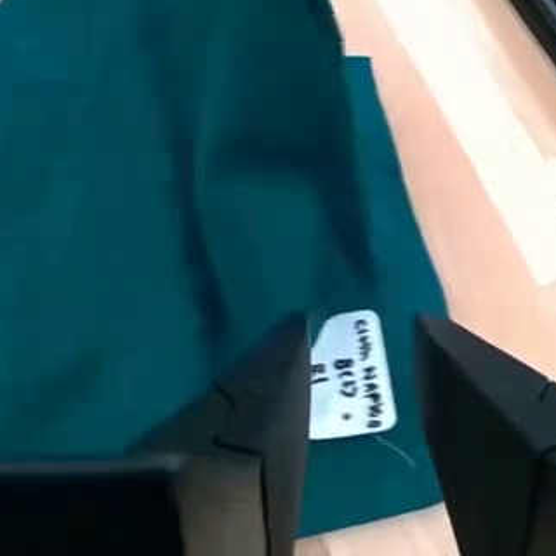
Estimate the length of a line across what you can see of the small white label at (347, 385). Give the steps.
True span ≈ 4.8 cm
Endpoints: (339, 315), (354, 434)
Span in pixels = √((354 − 339)² + (434 − 315)²) = 120 px
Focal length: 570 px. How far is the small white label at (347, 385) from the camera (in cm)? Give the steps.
Distance from the camera = focal length × true span / span in pixels = 570 × 4.8 / 120 = 22.8 cm
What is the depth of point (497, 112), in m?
0.32
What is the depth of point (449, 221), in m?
0.28
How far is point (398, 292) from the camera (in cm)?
25.0
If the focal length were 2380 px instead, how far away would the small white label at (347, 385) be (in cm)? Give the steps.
Distance from the camera = focal length × true span / span in pixels = 2380 × 4.8 / 120 = 95.2 cm
